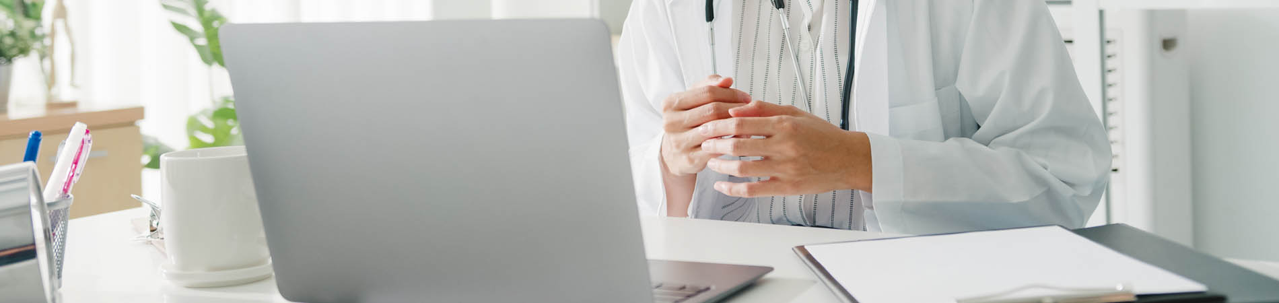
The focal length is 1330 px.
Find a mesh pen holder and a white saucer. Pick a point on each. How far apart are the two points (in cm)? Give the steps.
Mesh pen holder: pixel (59, 229), depth ≈ 95.5 cm
White saucer: pixel (217, 277), depth ≈ 97.0 cm
Difference in the image plane ≈ 11.4 cm
Depth difference = 97.0 − 95.5 = 1.5 cm
Total distance = √(difference in the image plane² + depth difference²) = √(11.4² + 1.5²) = 11.5 cm
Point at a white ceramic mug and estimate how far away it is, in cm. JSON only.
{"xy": [211, 219], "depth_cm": 96.0}
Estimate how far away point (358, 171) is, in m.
0.818
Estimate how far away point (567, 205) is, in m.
0.767
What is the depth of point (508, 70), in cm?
75.6
